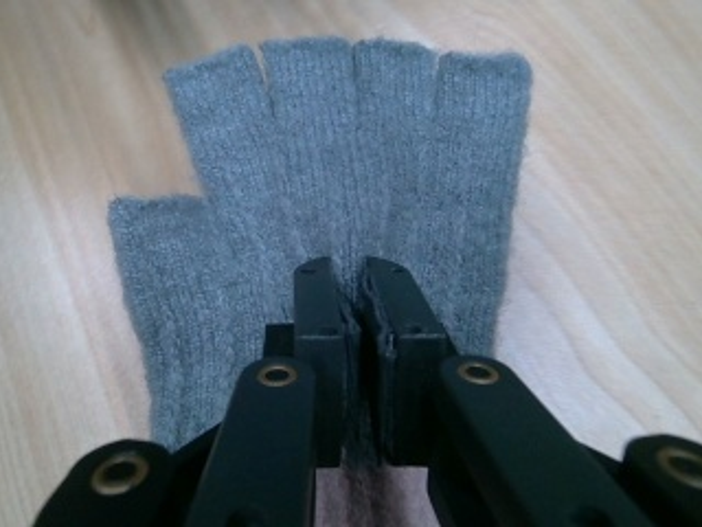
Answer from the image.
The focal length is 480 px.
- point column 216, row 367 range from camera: 0.091 m
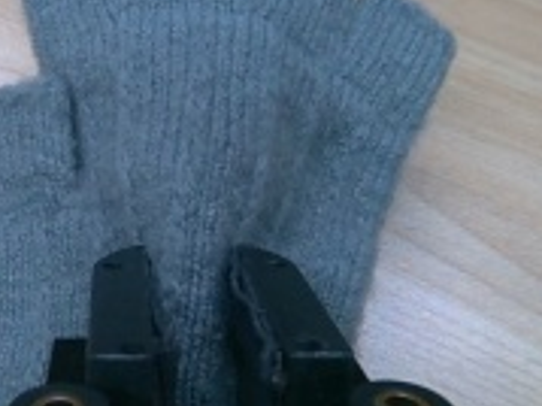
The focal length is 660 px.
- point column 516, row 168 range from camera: 0.178 m
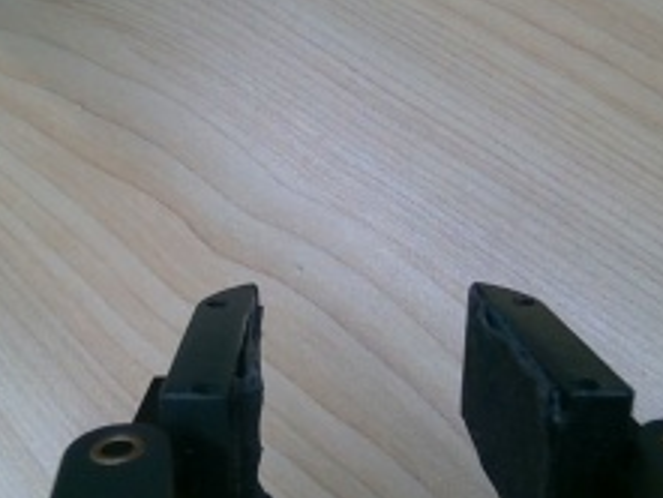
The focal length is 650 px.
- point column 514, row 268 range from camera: 0.171 m
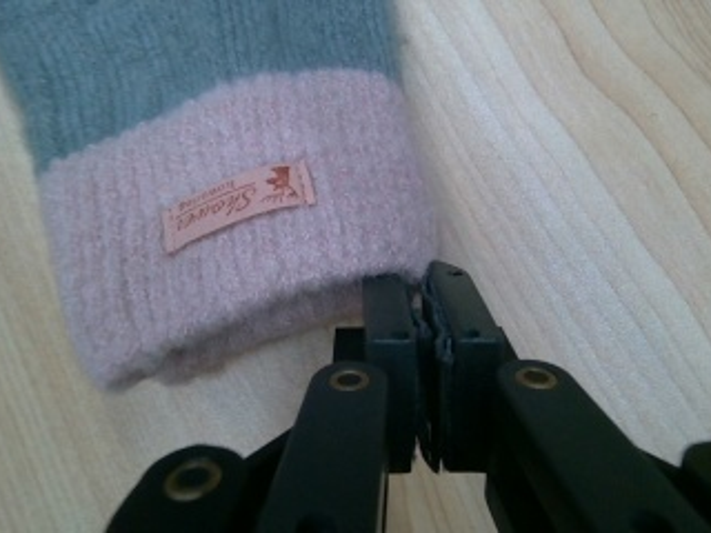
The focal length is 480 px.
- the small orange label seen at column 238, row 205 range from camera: 0.095 m
